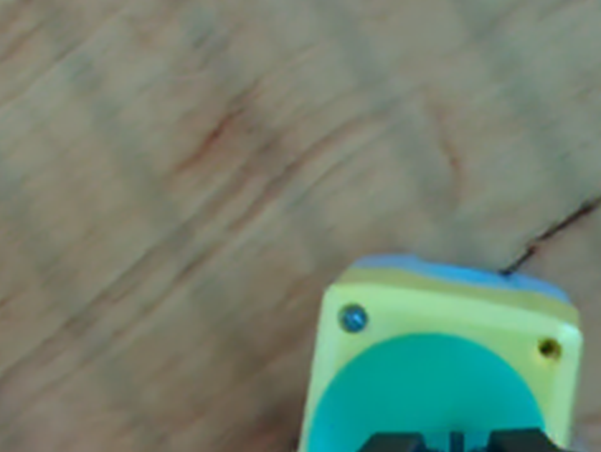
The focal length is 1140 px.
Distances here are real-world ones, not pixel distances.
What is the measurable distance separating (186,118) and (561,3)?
12.6 cm

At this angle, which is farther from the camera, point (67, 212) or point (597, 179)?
point (67, 212)

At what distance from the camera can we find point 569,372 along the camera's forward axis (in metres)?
0.30

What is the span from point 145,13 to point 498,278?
0.463 ft

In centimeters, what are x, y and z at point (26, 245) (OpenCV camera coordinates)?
(-8.8, 0.6, 39.0)

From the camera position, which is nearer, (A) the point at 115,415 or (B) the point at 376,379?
(B) the point at 376,379

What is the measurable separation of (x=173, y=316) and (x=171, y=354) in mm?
12

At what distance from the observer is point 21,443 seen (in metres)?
0.40

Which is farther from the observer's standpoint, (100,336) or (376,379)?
(100,336)

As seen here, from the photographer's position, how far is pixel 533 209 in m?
0.36

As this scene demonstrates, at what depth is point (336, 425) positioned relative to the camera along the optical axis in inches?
11.54

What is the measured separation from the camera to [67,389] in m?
0.39

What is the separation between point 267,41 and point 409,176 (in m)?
0.06

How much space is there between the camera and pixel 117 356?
0.39 m

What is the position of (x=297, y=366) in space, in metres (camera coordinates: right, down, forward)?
(-0.001, 0.046, 0.380)

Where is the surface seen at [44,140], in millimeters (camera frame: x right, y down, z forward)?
(-82, -28, 385)

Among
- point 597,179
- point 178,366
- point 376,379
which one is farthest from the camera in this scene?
point 178,366

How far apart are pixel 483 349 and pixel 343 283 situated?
1.80 inches

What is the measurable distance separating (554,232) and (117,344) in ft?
0.48

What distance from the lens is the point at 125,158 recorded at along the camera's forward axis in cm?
38.2

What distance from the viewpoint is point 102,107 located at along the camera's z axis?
0.38m

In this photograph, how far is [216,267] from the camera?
1.250 ft

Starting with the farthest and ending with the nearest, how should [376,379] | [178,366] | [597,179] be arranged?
[178,366] > [597,179] > [376,379]
